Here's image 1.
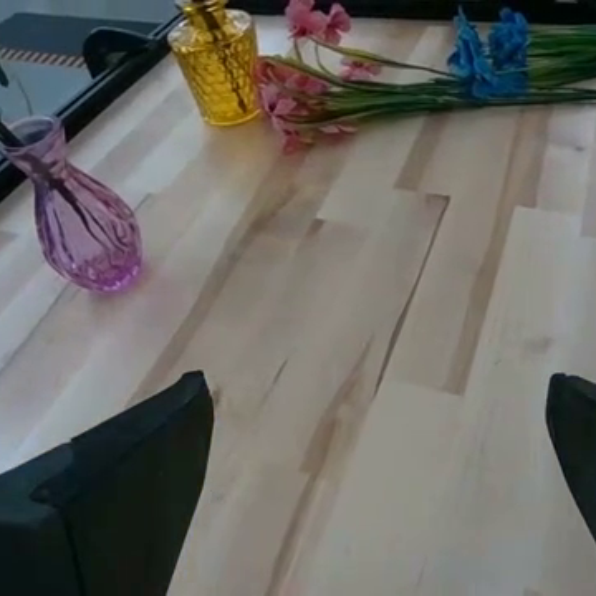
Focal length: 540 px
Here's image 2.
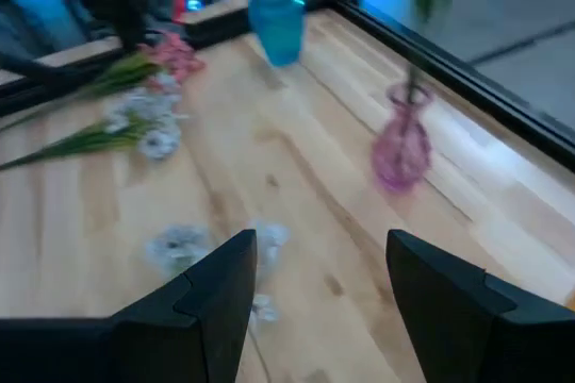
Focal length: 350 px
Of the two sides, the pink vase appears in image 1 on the left.
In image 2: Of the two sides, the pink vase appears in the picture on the right.
